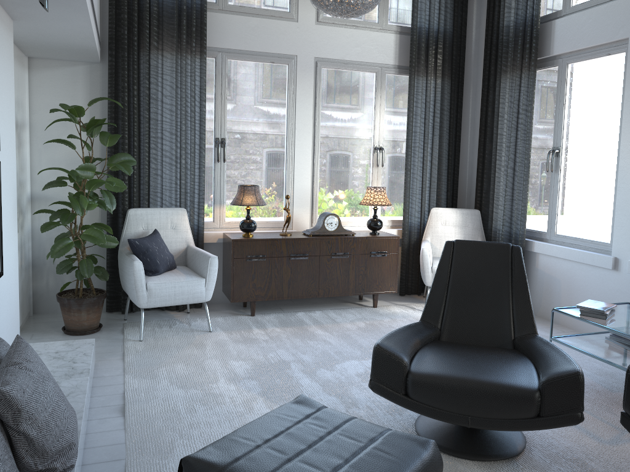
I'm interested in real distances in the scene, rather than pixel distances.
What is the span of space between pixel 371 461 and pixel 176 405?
1.41m

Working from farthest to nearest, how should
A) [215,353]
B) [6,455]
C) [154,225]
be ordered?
[154,225]
[215,353]
[6,455]

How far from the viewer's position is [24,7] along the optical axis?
2.60m

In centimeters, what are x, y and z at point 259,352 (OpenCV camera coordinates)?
(-35, 86, 339)

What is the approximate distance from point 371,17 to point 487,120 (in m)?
1.38

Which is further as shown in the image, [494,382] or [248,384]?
[248,384]

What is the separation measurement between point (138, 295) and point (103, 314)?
2.61 feet

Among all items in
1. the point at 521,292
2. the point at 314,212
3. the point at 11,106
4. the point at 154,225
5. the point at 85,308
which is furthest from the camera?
the point at 314,212

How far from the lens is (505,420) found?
2102 mm

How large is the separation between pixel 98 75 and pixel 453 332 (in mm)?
3147

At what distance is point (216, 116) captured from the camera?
14.4ft

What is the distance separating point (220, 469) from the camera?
145 centimetres

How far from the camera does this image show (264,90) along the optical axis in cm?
453

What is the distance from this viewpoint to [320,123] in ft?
15.5

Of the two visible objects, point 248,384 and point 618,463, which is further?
point 248,384

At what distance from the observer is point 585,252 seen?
3.94 meters

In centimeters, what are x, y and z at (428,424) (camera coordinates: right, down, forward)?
(51, 94, 244)

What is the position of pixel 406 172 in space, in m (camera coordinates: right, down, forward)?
(0.82, -0.37, 4.87)

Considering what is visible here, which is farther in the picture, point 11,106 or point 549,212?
point 549,212

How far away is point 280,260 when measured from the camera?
4.18m

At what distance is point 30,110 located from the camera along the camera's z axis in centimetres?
396

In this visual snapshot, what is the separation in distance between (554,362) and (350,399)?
1.02m

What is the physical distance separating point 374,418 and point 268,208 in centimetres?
241
